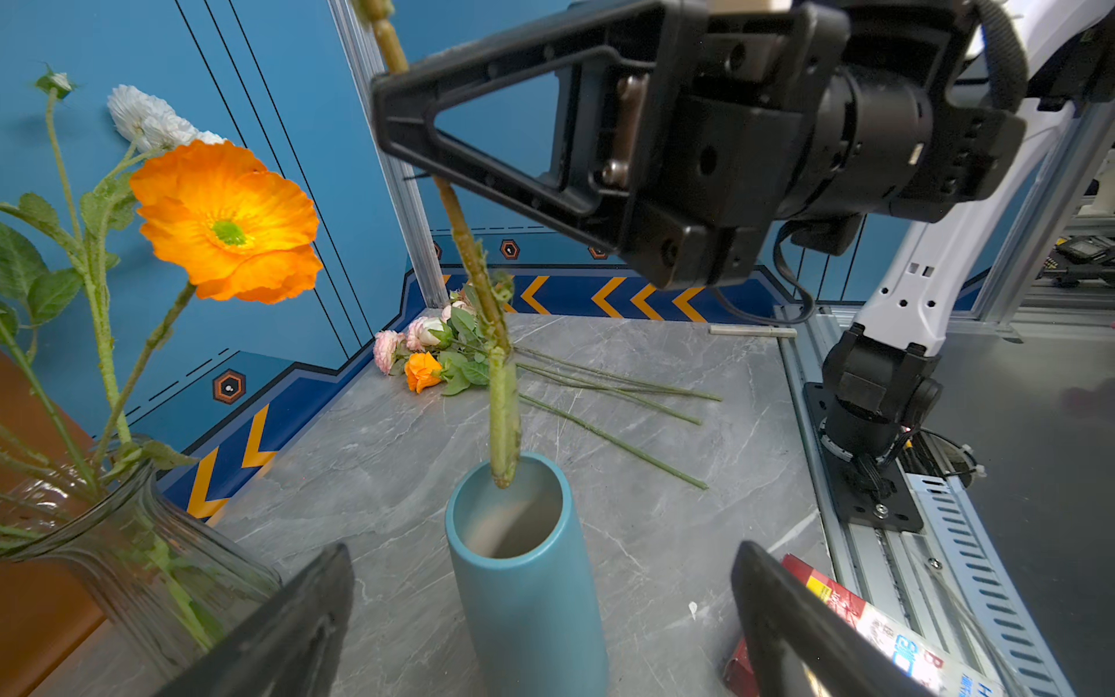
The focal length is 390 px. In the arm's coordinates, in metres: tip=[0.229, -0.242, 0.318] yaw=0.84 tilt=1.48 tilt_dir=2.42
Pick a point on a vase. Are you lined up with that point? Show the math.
Vase: pixel (513, 531)
Going straight down, the gripper lands: below the image
Offset right in the image ≈ -0.039 m
Offset up in the image ≈ 0.108 m
Image right, in the arm's axes = (cos(yaw), sin(yaw)) = (cos(0.84), sin(0.84)) = (0.667, 0.745)
Image up, in the arm's axes = (-sin(yaw), cos(yaw)) = (-0.745, 0.667)
Move = offset right × image right + offset up × image up = -0.039 × (0.667, 0.745) + 0.108 × (-0.745, 0.667) = (-0.106, 0.043) m
Goal = tip + move = (0.229, -0.242) + (-0.106, 0.043) = (0.123, -0.199) m
Length of the move = √((-0.106)² + 0.043²) = 0.114 m
Lined up (within 0.02 m)? 0.114 ≥ 0.02, so no
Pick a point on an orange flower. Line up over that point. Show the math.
Orange flower: pixel (230, 223)
Going straight down, the gripper lands: below the image
Offset right in the image ≈ -0.123 m
Offset up in the image ≈ 0.117 m
Image right, in the arm's axes = (cos(yaw), sin(yaw)) = (cos(0.84), sin(0.84)) = (0.667, 0.745)
Image up, in the arm's axes = (-sin(yaw), cos(yaw)) = (-0.745, 0.667)
Move = offset right × image right + offset up × image up = -0.123 × (0.667, 0.745) + 0.117 × (-0.745, 0.667) = (-0.169, -0.014) m
Goal = tip + move = (0.229, -0.242) + (-0.169, -0.014) = (0.060, -0.256) m
Length of the move = √((-0.169)² + (-0.014)²) = 0.170 m
Lined up before moving (within 0.02 m)? 0.170 ≥ 0.02, so no
